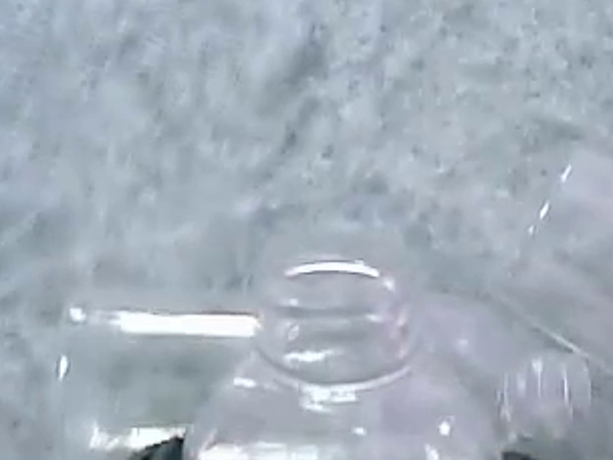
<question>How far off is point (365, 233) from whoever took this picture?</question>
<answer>Point (365, 233) has a depth from the camera of 23 cm.</answer>
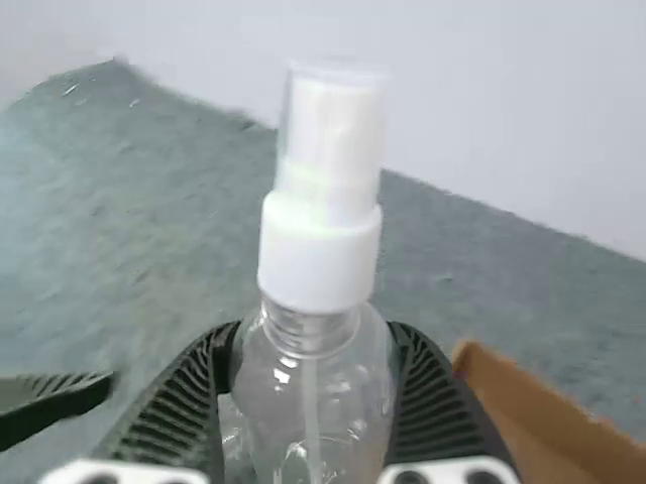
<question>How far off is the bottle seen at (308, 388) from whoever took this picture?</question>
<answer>The bottle seen at (308, 388) has a depth from the camera of 11 cm.</answer>
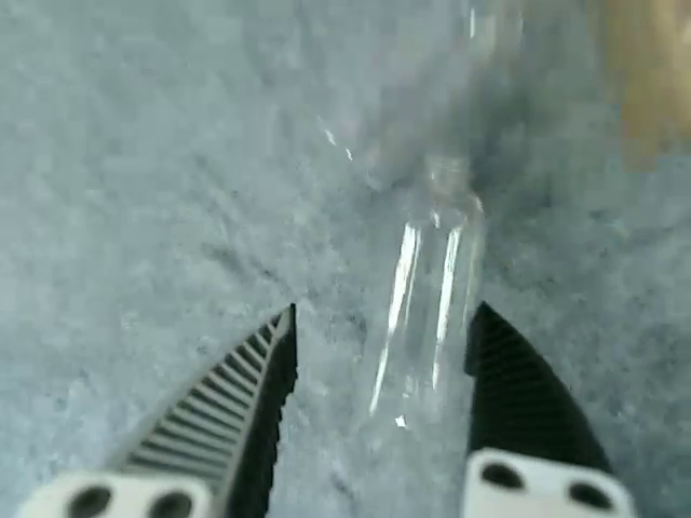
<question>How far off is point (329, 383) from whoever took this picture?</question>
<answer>Point (329, 383) has a depth from the camera of 22 cm.</answer>
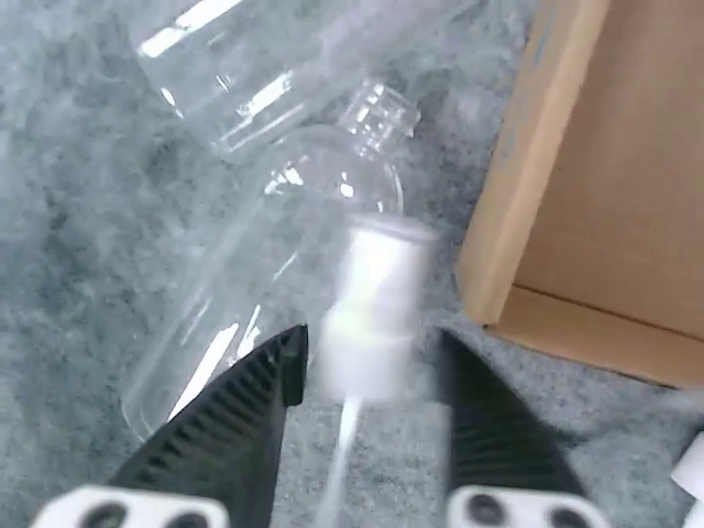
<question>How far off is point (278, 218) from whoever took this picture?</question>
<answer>Point (278, 218) has a depth from the camera of 16 cm.</answer>
